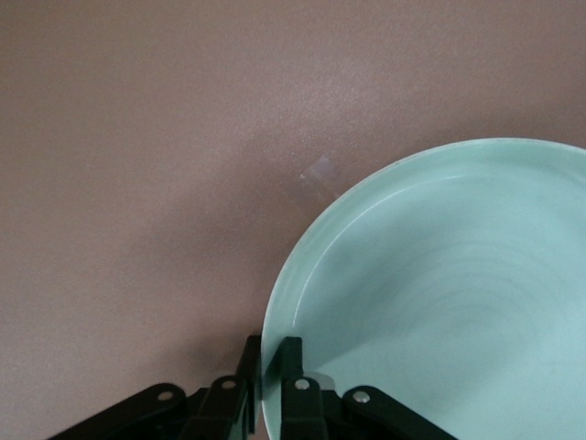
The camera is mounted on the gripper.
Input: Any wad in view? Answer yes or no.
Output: no
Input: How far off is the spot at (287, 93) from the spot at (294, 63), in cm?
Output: ~1.2 cm
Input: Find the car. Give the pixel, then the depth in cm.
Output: not in frame
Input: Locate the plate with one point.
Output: (439, 293)
